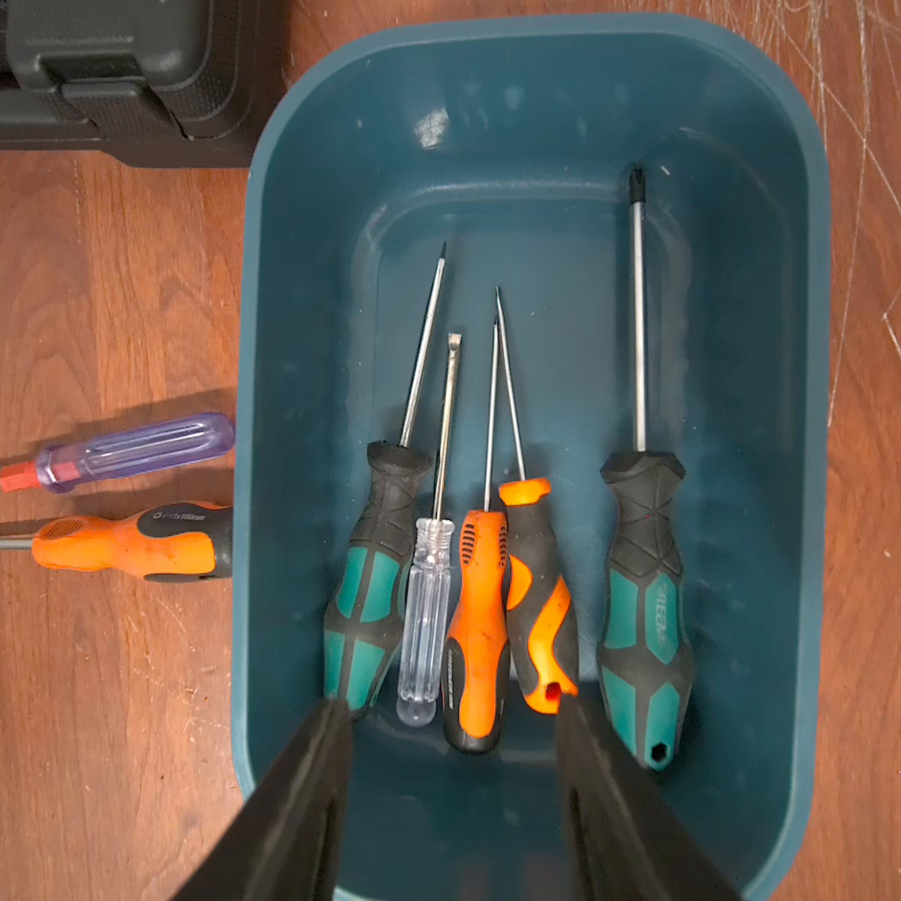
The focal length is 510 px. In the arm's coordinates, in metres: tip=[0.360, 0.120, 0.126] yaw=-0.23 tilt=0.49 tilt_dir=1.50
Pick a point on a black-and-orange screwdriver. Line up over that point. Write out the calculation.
Black-and-orange screwdriver: pixel (538, 598)
Spot straight below the gripper: (488, 597)
Offset right in the image: about 0.018 m
Offset up in the image: about 0.001 m
Image right, in the arm's axes = (cos(yaw), sin(yaw)) = (cos(-0.23), sin(-0.23)) = (0.974, -0.228)
Image up, in the arm's axes = (-sin(yaw), cos(yaw)) = (0.228, 0.974)
Move = offset right * image right + offset up * image up = 0.018 * (0.974, -0.228) + 0.001 * (0.228, 0.974) = (0.018, -0.003) m
New position = tip + move = (0.360, 0.120) + (0.018, -0.003) = (0.378, 0.117) m
Length of the move = sqrt(0.018^2 + (-0.003)^2) = 0.018 m
Lined up before the move (within 0.02 m)? 0.018 < 0.02, so yes
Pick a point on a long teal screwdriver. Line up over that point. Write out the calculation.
Long teal screwdriver: pixel (369, 602)
Spot straight below the gripper: (488, 597)
Offset right in the image: about -0.044 m
Offset up in the image: about -0.001 m
Image right, in the arm's axes = (cos(yaw), sin(yaw)) = (cos(-0.23), sin(-0.23)) = (0.974, -0.228)
Image up, in the arm's axes = (-sin(yaw), cos(yaw)) = (0.228, 0.974)
Move = offset right * image right + offset up * image up = -0.044 * (0.974, -0.228) + (-0.001) * (0.228, 0.974) = (-0.043, 0.009) m
New position = tip + move = (0.360, 0.120) + (-0.043, 0.009) = (0.317, 0.129) m
Length of the move = sqrt((-0.043)^2 + 0.009^2) = 0.044 m
Lined up before the move (within 0.02 m)? 0.044 >= 0.02, so no
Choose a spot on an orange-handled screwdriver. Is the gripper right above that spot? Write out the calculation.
Orange-handled screwdriver: pixel (173, 542)
Spot straight below the gripper: (488, 597)
Offset right in the image: about -0.119 m
Offset up in the image: about 0.017 m
Image right, in the arm's axes = (cos(yaw), sin(yaw)) = (cos(-0.23), sin(-0.23)) = (0.974, -0.228)
Image up, in the arm's axes = (-sin(yaw), cos(yaw)) = (0.228, 0.974)
Move = offset right * image right + offset up * image up = -0.119 * (0.974, -0.228) + 0.017 * (0.228, 0.974) = (-0.112, 0.044) m
New position = tip + move = (0.360, 0.120) + (-0.112, 0.044) = (0.248, 0.164) m
Length of the move = sqrt((-0.112)^2 + 0.044^2) = 0.120 m
Lined up (within 0.02 m)? 0.120 >= 0.02, so no
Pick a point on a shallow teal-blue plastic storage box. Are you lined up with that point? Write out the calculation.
Shallow teal-blue plastic storage box: pixel (468, 136)
Spot straight below the gripper: (488, 597)
Offset right in the image: about -0.008 m
Offset up in the image: about 0.157 m
Image right, in the arm's axes = (cos(yaw), sin(yaw)) = (cos(-0.23), sin(-0.23)) = (0.974, -0.228)
Image up, in the arm's axes = (-sin(yaw), cos(yaw)) = (0.228, 0.974)
Move = offset right * image right + offset up * image up = -0.008 * (0.974, -0.228) + 0.157 * (0.228, 0.974) = (0.028, 0.155) m
New position = tip + move = (0.360, 0.120) + (0.028, 0.155) = (0.388, 0.275) m
Length of the move = sqrt(0.028^2 + 0.155^2) = 0.158 m
Lined up (within 0.02 m)? 0.158 >= 0.02, so no
